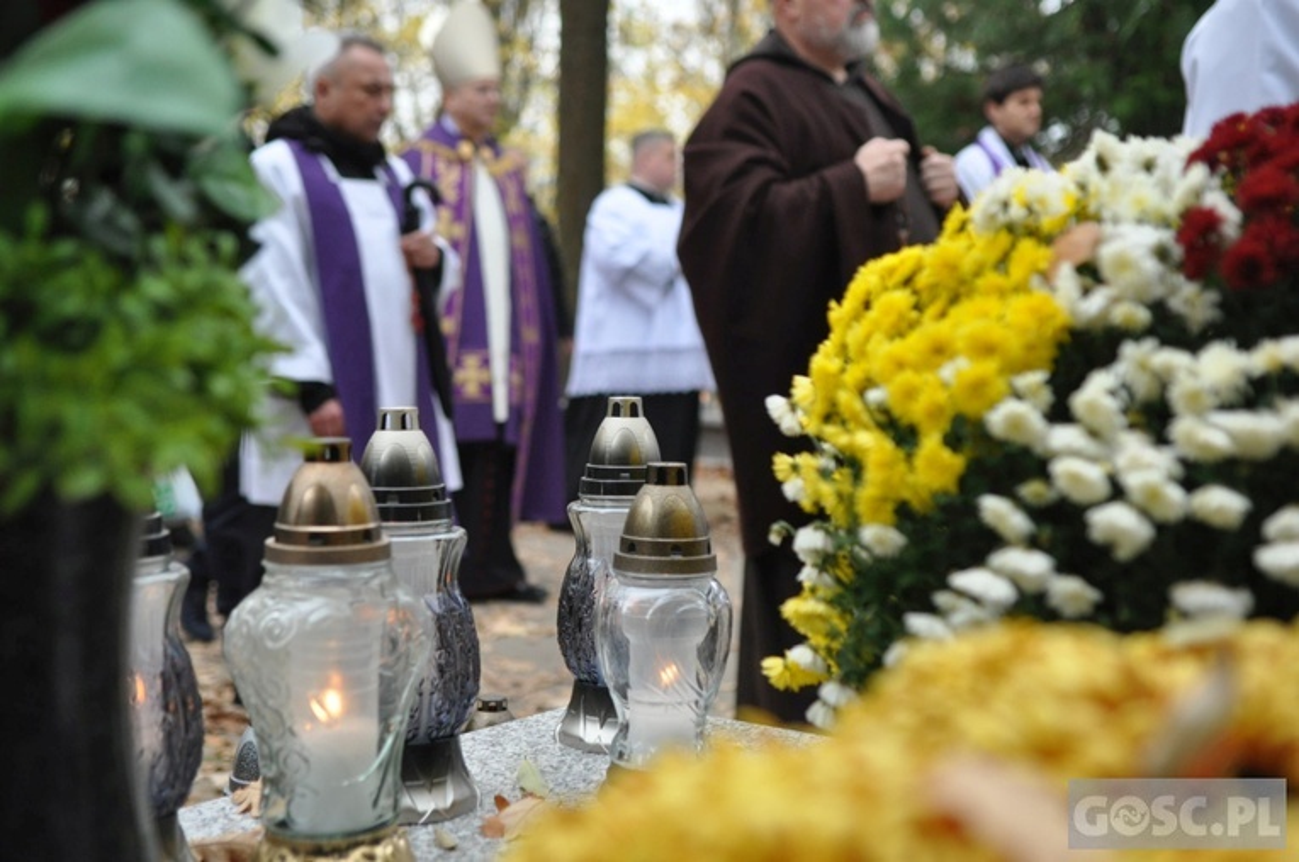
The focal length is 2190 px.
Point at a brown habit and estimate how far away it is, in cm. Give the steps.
Location: (780, 277)
Edges: (749, 705), (785, 43)
Span in the image = √((785 - 749)² + (705 - 43)²) = 663 px
Physical span ≈ 125.5 cm
Depth = focal length × physical span / span in the image = 2190 × 125.5 / 663 = 414.5 cm
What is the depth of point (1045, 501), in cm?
219.1
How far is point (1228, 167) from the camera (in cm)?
229.6
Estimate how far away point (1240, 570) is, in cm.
213.8
